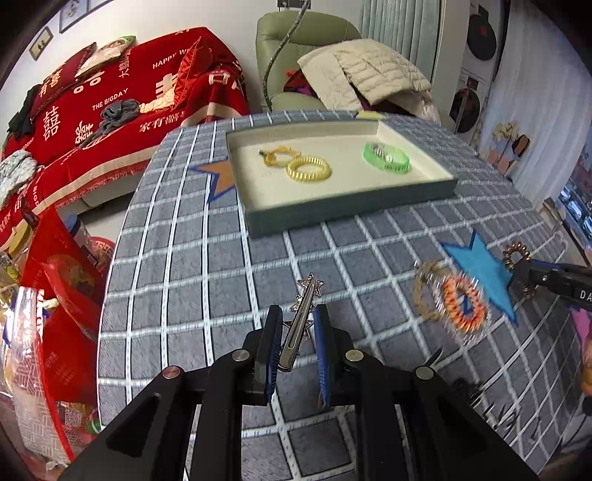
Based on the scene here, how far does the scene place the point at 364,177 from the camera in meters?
0.281

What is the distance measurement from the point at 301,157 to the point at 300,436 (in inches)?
11.97

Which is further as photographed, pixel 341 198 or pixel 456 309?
pixel 341 198

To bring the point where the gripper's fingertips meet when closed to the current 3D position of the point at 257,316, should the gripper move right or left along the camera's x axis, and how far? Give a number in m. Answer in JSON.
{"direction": "left", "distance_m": 0.031}

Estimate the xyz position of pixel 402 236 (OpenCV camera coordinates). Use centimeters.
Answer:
(10.8, -1.7, 22.1)

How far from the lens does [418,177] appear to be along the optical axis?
0.295 meters

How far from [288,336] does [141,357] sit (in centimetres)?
12.4

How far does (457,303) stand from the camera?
156mm

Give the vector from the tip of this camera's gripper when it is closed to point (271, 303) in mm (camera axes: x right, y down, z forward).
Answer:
(-21, 4, 42)

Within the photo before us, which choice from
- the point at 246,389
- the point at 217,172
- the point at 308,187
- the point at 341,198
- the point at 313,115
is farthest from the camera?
the point at 313,115

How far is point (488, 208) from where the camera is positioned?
0.884ft

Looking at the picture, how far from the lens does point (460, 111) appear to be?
122.7 cm

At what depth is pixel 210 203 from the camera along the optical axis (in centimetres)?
24.5

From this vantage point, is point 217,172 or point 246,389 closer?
point 246,389

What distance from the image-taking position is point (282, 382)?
0.445 ft

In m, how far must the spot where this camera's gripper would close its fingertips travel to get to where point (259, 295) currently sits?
0.056

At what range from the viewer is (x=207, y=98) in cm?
71.1

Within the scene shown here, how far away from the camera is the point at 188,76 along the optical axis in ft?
2.421

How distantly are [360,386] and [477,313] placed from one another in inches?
6.69

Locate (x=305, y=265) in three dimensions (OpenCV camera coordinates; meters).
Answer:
(0.005, 0.011, 0.196)

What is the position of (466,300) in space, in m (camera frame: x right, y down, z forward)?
(0.160, 0.046, 0.172)

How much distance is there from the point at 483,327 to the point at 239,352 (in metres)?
0.212

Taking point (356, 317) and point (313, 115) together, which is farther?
point (313, 115)

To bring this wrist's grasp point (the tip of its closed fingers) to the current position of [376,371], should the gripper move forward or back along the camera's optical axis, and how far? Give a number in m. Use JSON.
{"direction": "back", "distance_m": 0.061}

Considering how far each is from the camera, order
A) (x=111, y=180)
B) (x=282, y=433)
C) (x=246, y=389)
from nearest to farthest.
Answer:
1. (x=246, y=389)
2. (x=282, y=433)
3. (x=111, y=180)

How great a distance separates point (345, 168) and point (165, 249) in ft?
0.803

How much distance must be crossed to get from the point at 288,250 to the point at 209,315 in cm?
8.9
